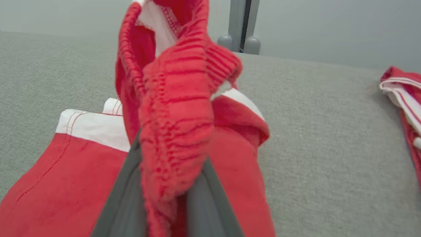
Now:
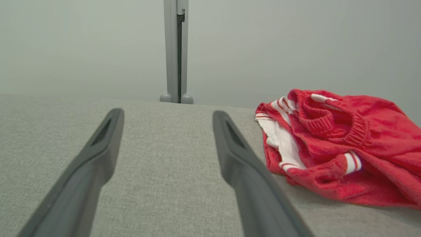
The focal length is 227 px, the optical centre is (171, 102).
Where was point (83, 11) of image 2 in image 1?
out of view
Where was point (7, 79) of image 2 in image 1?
[47, 15]
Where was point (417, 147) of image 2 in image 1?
out of view
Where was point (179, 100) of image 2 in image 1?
[242, 44]
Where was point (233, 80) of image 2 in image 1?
[321, 21]
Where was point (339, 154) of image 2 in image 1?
out of view
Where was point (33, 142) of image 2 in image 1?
[73, 108]
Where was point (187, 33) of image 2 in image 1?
out of view
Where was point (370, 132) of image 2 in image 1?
out of view
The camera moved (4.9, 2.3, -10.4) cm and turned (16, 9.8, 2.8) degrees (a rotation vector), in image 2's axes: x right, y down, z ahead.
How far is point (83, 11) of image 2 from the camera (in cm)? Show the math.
Match in image 1: out of view, so can't triangulate
Estimated depth ≈ 68.3 cm
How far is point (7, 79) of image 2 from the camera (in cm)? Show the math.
Match in image 1: (47, 15)
Lens distortion: small
Without the rotation = (47, 15) rotated by (-16, -9.8, -2.8) degrees = (-2, 84)
Disparity in x = -2 - 7 = -9 px, too small to triangulate
Estimated depth ≈ 86.9 cm
